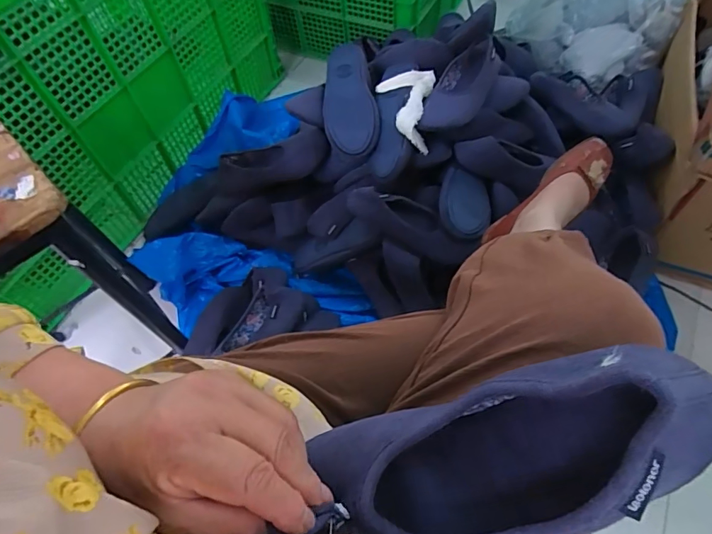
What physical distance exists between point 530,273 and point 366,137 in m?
0.567

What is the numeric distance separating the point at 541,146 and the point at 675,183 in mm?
273

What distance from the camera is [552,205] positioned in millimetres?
638

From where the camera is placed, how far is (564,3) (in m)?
1.170

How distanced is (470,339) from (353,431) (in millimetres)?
104

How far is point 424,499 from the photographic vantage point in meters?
0.241

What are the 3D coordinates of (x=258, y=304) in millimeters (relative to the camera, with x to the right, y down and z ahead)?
(-180, 70, 819)

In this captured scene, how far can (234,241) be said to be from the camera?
101.5 centimetres

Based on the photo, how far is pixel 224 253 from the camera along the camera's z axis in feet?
3.301

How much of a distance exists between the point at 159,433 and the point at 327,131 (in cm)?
73.1

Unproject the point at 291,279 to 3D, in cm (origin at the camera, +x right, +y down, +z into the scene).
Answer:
(-14.1, 2.8, 96.7)

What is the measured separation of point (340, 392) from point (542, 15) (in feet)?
4.278

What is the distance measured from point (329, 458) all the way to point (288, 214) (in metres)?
0.738

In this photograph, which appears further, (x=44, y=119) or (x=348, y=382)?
(x=44, y=119)

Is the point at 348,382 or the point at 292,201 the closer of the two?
the point at 348,382

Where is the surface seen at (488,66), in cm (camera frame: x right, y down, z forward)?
(25.4, -38.2, 83.8)

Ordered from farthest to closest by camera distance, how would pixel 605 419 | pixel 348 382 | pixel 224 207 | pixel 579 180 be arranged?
pixel 224 207
pixel 579 180
pixel 348 382
pixel 605 419

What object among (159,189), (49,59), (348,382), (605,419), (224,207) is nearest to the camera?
(605,419)

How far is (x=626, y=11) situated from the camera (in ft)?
3.725

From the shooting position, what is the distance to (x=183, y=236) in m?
0.968

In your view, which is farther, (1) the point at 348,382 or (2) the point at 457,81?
(2) the point at 457,81

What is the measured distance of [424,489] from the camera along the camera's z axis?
0.245 metres

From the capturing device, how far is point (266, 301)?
0.816 m
